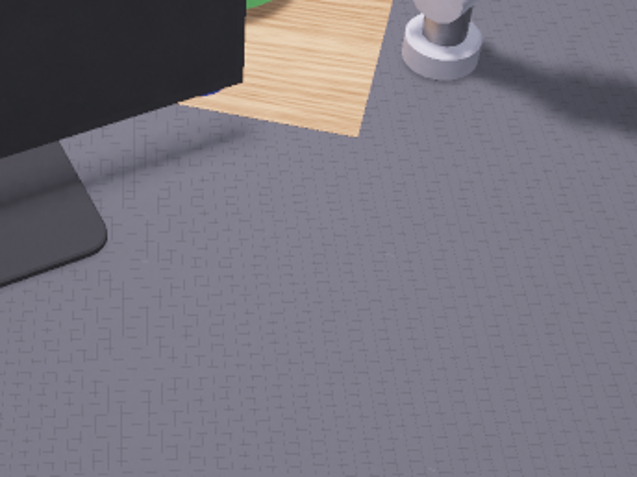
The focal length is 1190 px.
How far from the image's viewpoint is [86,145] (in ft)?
3.746

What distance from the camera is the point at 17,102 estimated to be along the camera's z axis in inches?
38.82

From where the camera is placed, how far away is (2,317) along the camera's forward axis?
1.000m

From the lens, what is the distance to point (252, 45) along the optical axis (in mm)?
1256

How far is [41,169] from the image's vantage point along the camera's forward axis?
1103mm
